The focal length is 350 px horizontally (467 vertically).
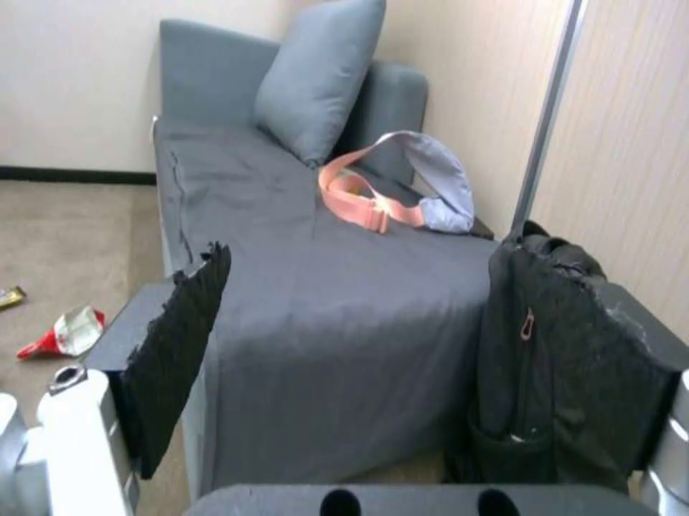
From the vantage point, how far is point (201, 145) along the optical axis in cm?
109.9

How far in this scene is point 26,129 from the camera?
1.447 meters

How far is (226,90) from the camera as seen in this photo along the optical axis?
1.599m

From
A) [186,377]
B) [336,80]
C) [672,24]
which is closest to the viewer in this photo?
[186,377]

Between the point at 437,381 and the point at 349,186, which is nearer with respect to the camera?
the point at 437,381

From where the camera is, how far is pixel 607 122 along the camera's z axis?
690 mm

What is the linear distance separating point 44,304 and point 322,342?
0.889 metres

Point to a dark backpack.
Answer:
(545, 343)

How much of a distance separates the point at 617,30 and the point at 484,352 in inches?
21.31

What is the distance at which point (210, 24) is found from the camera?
1.644 m

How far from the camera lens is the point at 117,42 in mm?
1498

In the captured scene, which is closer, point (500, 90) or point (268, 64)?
point (500, 90)

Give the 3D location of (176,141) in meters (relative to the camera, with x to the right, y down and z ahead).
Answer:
(-0.524, -0.276, 1.073)

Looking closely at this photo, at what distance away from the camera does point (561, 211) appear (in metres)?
0.786

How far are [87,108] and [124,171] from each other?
24.3 cm

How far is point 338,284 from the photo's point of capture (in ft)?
1.848

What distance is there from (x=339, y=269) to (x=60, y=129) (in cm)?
158.2

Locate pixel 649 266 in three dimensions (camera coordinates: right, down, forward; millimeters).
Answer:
(562, 9, 641)
